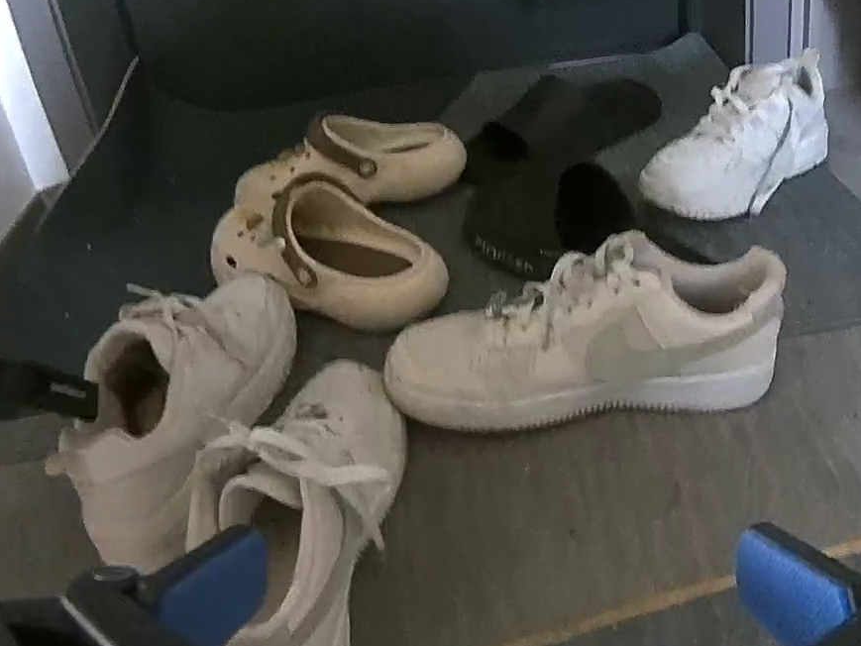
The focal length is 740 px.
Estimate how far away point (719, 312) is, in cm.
44.6
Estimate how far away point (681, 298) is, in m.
0.440
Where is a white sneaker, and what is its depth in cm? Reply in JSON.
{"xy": [625, 325], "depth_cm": 42.2}
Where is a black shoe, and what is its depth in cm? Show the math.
Location: (526, 222)
Opposite edges: (478, 251), (613, 177)
Apparent span = sqrt((613 - 478)^2 + (251 - 177)^2) = 154 px
True span ≈ 13.3 cm
Depth = focal length * true span / apparent span = 740 * 13.3 / 154 = 63.9 cm
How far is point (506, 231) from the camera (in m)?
0.620
